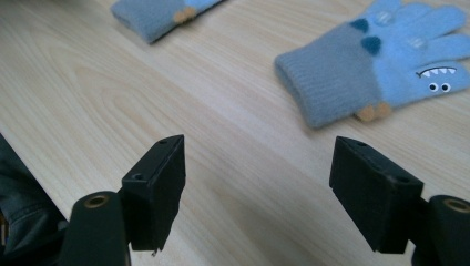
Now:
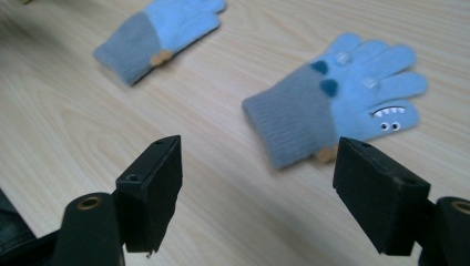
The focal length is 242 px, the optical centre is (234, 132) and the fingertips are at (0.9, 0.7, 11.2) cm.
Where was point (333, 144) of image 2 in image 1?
[376, 102]
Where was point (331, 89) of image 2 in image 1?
[375, 45]
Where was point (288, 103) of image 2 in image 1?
[327, 60]
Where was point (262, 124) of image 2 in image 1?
[299, 78]
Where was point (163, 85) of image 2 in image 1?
[186, 45]
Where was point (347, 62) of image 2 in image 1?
[389, 22]
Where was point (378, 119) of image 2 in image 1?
[426, 79]
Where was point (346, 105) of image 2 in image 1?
[390, 64]
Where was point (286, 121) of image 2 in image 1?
[325, 77]
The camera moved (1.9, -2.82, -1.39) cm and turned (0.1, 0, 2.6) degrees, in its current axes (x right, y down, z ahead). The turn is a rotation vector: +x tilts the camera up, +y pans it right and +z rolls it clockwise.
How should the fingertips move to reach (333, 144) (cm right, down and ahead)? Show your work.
In image 1: (376, 102)
Lens distortion: small
Corrected for the turn = (376, 102) rotated by (-0.1, 0, -2.6) degrees = (374, 96)
Shift in y = 96 - 144 = -48 px
Pixels from centre = 96 - 132 = -36 px
Depth = (focal length · move down - pixels from centre · move ahead) / shift = (242 · (-2.82) - (-36) · (-1.39)) / (-48) = (-682.44 - 50.04) / (-48) = -732.48 / (-48) = 15.3 cm
Right of the camera = (x - centre x) · depth / focal length = (333 - 234) · 15.3 / 242 = 6.3 cm
Down from the camera = (y - centre y) · depth / focal length = (144 - 132) · 15.3 / 242 = 0.8 cm
From the fingertips = (right, down, depth) - fingertips = (6.3, 0.8, 15.3) - (0.9, 0.7, 11.2) = (5.4, 0.1, 4.1) cm
Would the fingertips close on that exact spot? no
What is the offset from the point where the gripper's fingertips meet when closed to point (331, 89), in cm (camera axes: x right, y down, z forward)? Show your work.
In image 1: (375, 45)
Lens distortion: small
Corrected for the turn = (375, 45) rotated by (-0.1, 0, -2.6) degrees = (371, 39)
Shift in y = 39 - 89 = -50 px
Pixels from centre = 39 - 132 = -93 px
Depth = (focal length · move down - pixels from centre · move ahead) / shift = (242 · (-2.82) - (-93) · (-1.39)) / (-50) = (-682.44 - 129.27) / (-50) = -811.71 / (-50) = 16.2 cm
Right of the camera = (x - centre x) · depth / focal length = (331 - 234) · 16.2 / 242 = 6.5 cm
Down from the camera = (y - centre y) · depth / focal length = (89 - 132) · 16.2 / 242 = -2.9 cm
From the fingertips = (right, down, depth) - fingertips = (6.5, -2.9, 16.2) - (0.9, 0.7, 11.2) = (5.6, -3.6, 5.0) cm
Would the fingertips close on that exact spot? no
